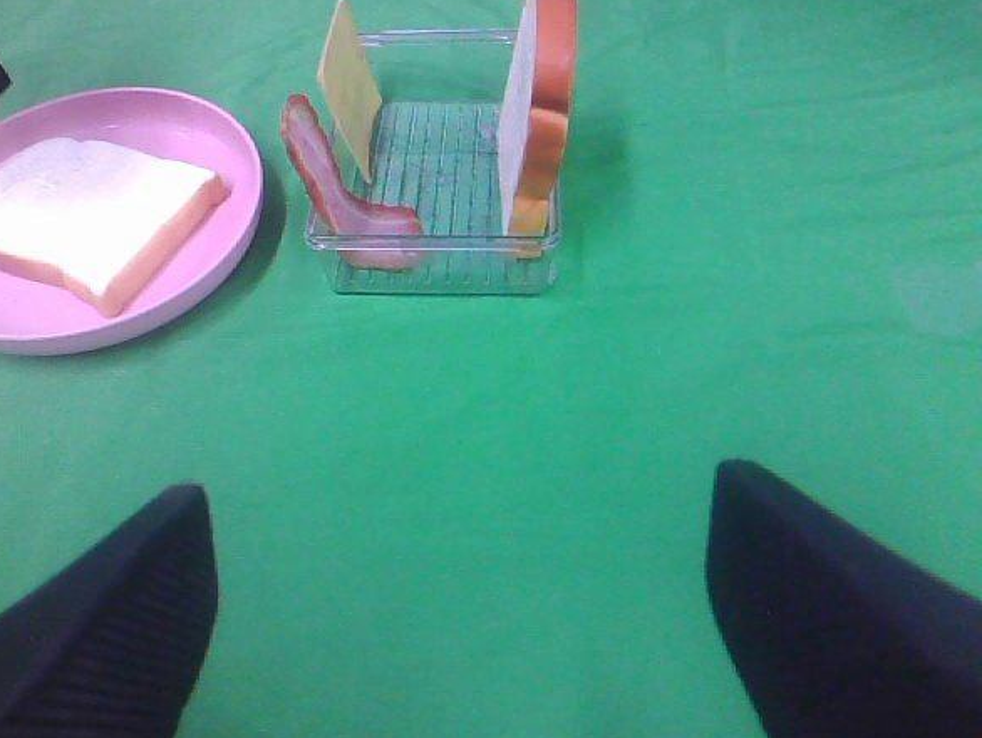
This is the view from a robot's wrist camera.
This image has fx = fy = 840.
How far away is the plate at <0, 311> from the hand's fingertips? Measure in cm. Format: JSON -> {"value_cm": 42.7}
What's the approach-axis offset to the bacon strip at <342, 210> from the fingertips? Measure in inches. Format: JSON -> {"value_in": 14.1}
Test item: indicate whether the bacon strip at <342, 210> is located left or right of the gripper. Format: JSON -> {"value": "left"}
